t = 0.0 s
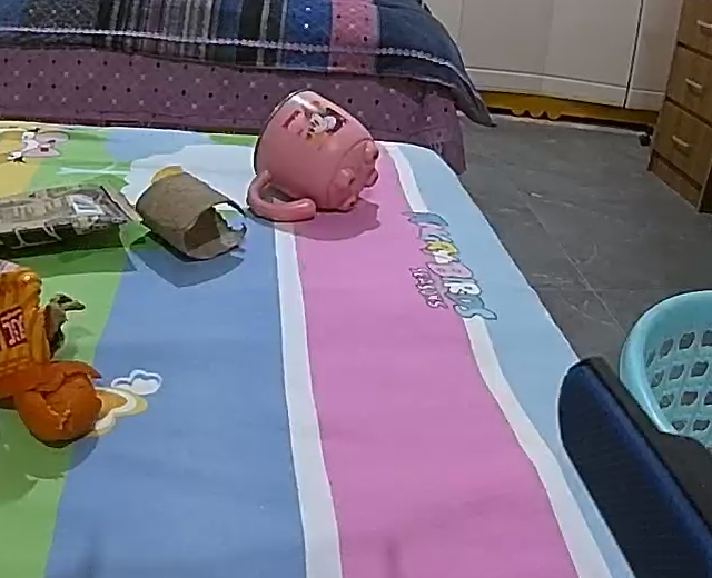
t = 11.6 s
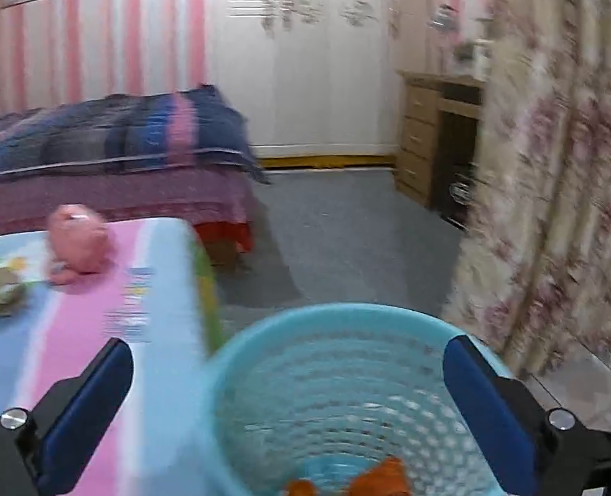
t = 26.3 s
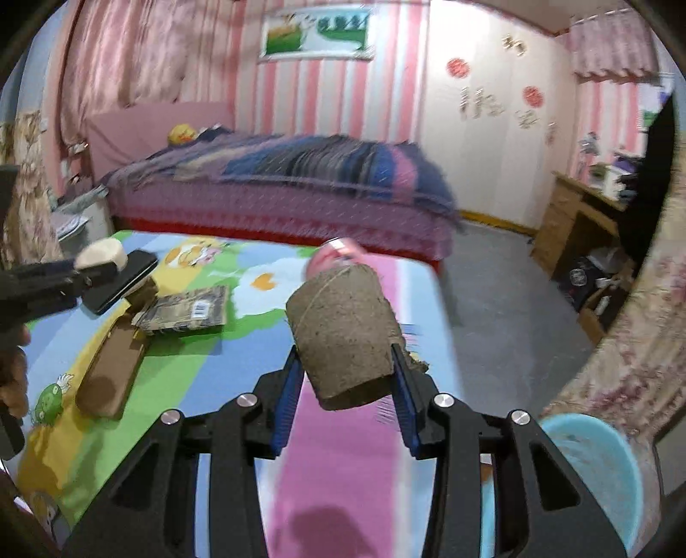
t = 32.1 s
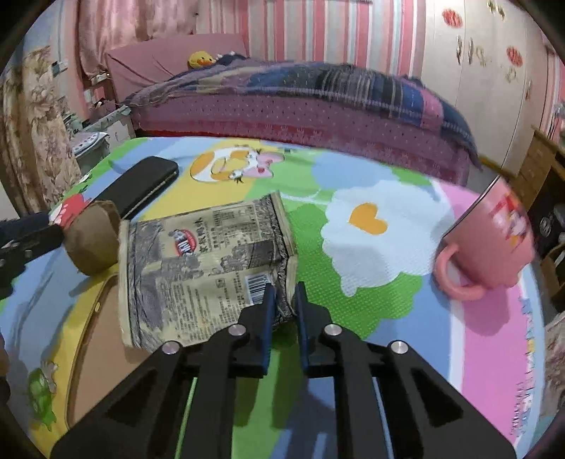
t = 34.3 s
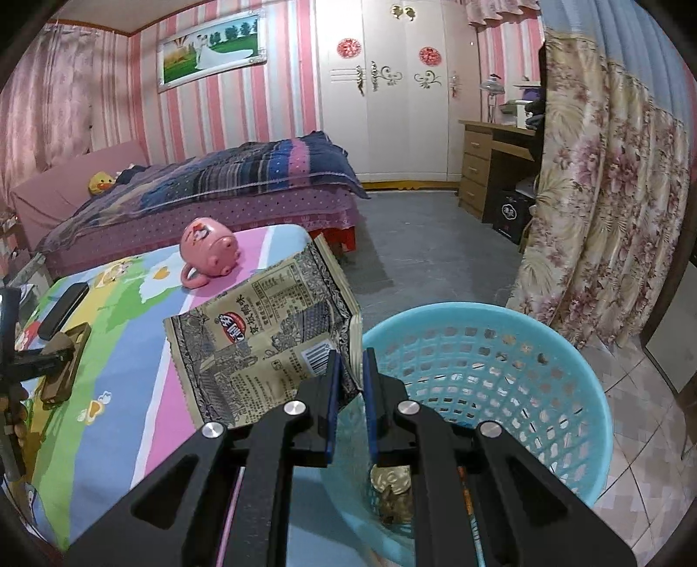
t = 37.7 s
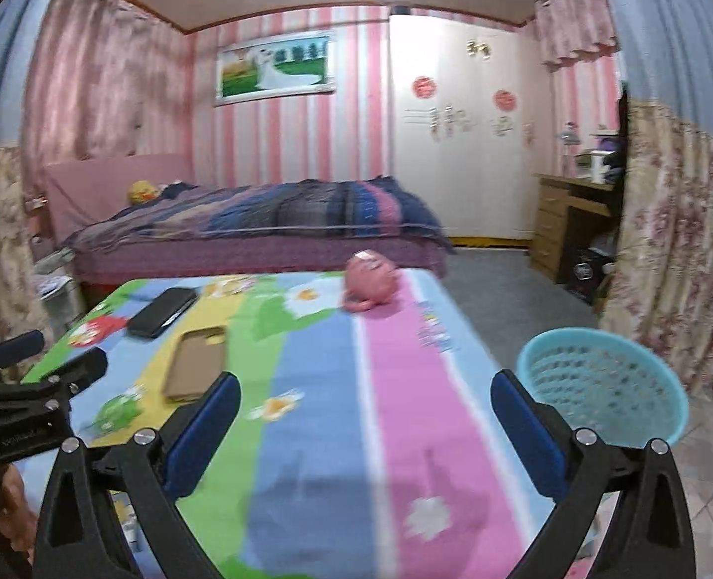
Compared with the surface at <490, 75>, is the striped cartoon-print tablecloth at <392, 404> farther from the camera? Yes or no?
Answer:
No.
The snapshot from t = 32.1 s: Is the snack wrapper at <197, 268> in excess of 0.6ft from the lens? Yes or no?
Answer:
No.
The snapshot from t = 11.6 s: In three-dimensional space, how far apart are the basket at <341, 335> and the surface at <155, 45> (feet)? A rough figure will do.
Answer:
10ft.
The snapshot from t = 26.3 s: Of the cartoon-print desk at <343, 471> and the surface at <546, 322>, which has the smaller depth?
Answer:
The cartoon-print desk at <343, 471>.
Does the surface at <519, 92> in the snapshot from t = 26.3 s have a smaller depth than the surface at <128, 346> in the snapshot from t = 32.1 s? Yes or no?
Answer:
No.
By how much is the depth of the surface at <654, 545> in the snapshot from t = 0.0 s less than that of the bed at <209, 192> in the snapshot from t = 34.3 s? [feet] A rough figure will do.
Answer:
3ft.
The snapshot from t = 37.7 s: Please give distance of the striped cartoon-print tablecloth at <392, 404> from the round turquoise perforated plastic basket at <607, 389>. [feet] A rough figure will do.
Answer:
1ft.
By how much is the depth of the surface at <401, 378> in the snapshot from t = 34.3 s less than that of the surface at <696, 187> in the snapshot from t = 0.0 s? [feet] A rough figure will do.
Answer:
6ft.
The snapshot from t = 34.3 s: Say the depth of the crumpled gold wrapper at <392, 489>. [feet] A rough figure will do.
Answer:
1ft.
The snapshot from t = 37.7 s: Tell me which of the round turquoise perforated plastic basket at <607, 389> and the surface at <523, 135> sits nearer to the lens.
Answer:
The round turquoise perforated plastic basket at <607, 389>.
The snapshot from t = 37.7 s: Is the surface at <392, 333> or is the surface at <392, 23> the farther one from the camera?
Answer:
The surface at <392, 23>.
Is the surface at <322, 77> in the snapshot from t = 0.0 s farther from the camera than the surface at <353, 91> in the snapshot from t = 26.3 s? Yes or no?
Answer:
No.
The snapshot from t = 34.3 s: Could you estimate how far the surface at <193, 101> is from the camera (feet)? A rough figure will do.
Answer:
7ft.
